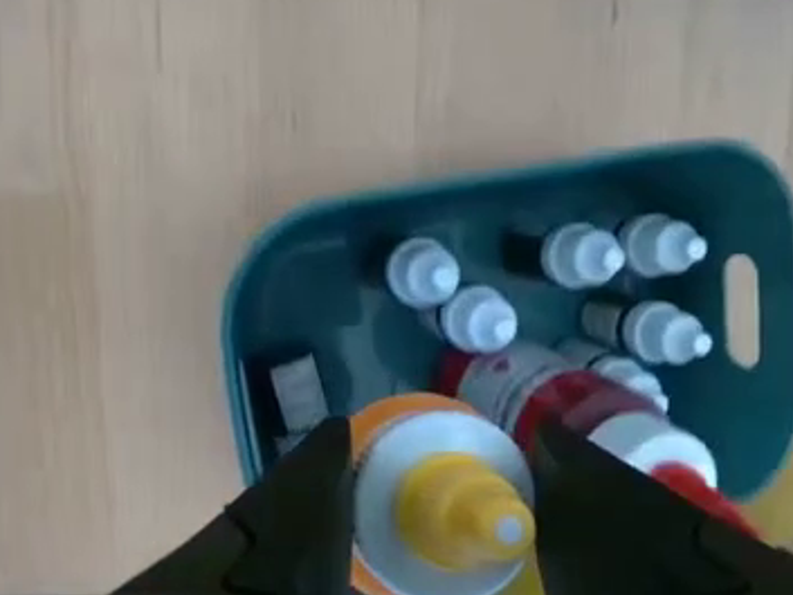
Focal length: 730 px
From this vantage point, how far off is the small white bottle @ (663, 245)?
(1) 9.4 cm
(2) 20.4 cm
(3) 4.3 cm
(4) 2.0 cm
2
Ignore everything else; how wide is the yellow cap? (Unit: cm)
1.8 cm
Can you measure the small white bottle @ (663, 245) to the yellow cap @ (463, 515)?
(1) 13.9 cm
(2) 3.0 cm
(3) 8.4 cm
(4) 5.0 cm
1
